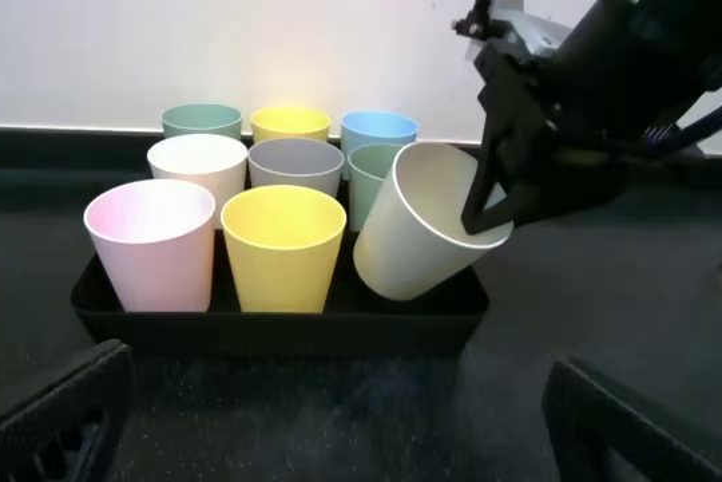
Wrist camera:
Query: In order to align with the pink cup at (x=149, y=218), should the arm translate left or right?
Result: left
Query: How far does the hand have to reach forward to get level with the white cup at (x=413, y=249)?
Result: 14.2 centimeters
Query: How far are you from the yellow cup at (x=282, y=220)? Measure from the fingertips.
Result: 20.5 centimeters
Query: What forward distance along the gripper's axis separates the fingertips from the pink cup at (x=149, y=218)?
Result: 18.8 centimeters
